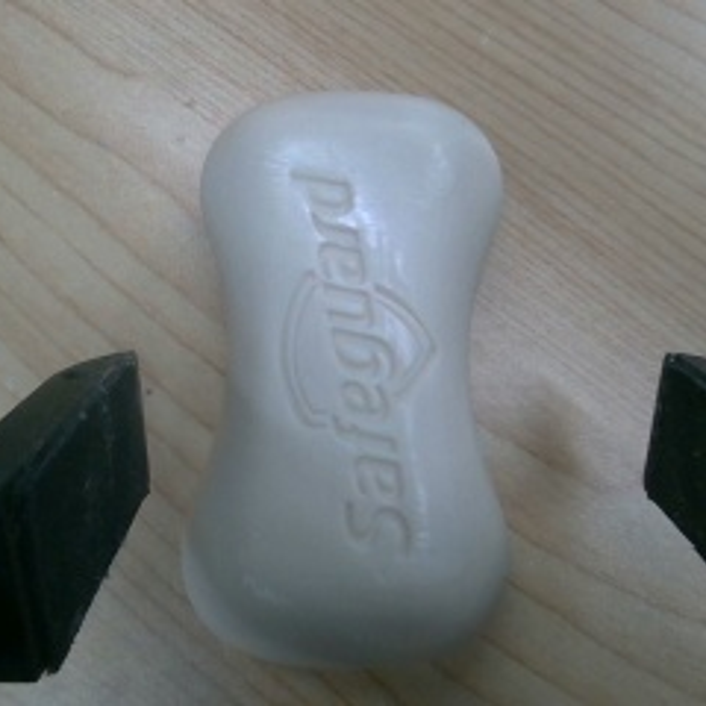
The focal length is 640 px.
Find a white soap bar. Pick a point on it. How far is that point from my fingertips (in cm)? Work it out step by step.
Where the fingertips would meet: at (396, 389), depth ≈ 11.2 cm
White soap bar: at (345, 542), depth ≈ 8.9 cm
Ahead = object depth − fingertip depth = 8.9 − 11.2 = -2.3 cm
Right of the fingertips ≈ -0.9 cm
Down from the fingertips ≈ 2.0 cm
Distance = √(ahead² + right² + down²) = √((-2.3)² + (-0.9)² + 2.0²) = 3.2 cm
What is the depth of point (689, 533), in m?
0.09
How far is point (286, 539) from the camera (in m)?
0.09
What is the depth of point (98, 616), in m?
0.12
